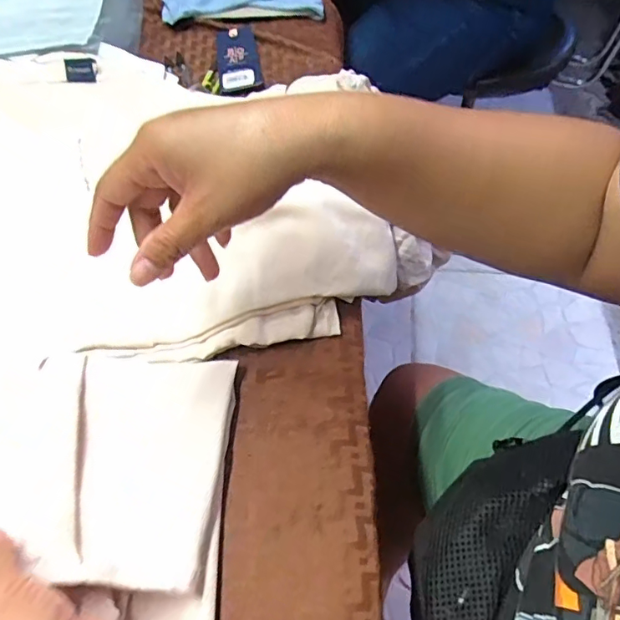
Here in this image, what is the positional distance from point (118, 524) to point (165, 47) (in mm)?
572

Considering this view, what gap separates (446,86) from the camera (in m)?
0.920

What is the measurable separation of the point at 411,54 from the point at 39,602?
91.2cm

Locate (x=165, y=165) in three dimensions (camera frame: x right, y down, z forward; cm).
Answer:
(-6.9, -6.9, 24.5)

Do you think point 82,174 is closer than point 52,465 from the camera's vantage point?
No

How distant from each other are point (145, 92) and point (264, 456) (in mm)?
354

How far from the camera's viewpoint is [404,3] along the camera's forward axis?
0.810 meters

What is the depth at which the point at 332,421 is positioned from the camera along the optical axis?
0.332 metres

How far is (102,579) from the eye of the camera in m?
0.256

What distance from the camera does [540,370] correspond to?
3.571 ft

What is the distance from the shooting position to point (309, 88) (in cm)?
48.0

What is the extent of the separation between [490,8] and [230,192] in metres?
0.774

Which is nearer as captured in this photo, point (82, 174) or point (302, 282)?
point (302, 282)

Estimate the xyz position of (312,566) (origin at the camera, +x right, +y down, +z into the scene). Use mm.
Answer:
(1, 145, 289)

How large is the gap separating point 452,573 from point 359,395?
13.0 centimetres

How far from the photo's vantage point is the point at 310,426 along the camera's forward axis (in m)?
0.331

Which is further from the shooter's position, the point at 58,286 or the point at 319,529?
the point at 58,286

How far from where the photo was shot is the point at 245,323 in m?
0.353

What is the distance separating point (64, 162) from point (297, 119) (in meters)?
0.298

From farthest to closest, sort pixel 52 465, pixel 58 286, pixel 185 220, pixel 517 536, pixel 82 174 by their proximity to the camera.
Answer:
pixel 82 174
pixel 58 286
pixel 517 536
pixel 52 465
pixel 185 220

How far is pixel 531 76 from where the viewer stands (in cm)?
93.5

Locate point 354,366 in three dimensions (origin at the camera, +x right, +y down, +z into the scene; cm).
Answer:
(3.1, 4.0, 35.9)

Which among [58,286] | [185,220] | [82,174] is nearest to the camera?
[185,220]
